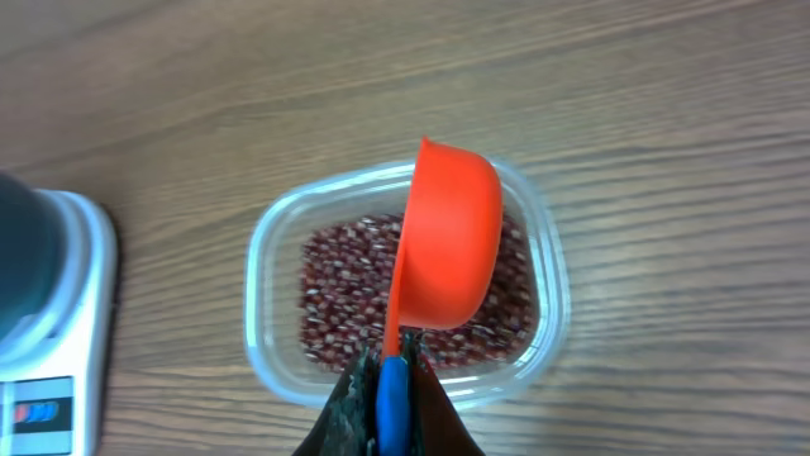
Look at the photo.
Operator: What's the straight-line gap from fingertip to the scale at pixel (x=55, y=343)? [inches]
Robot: Roughly 13.9 in.
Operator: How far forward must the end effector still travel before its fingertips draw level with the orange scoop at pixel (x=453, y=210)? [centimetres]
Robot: 3.3 cm in the pointing direction.
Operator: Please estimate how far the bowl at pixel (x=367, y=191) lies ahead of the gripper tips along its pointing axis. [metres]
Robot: About 0.138 m, forward only.
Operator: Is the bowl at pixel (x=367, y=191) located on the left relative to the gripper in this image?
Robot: Yep
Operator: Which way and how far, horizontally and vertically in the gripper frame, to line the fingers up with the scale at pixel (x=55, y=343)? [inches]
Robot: It's 10.7 in left and 5.7 in down.
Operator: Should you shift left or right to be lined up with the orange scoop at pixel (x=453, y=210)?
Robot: That's right.
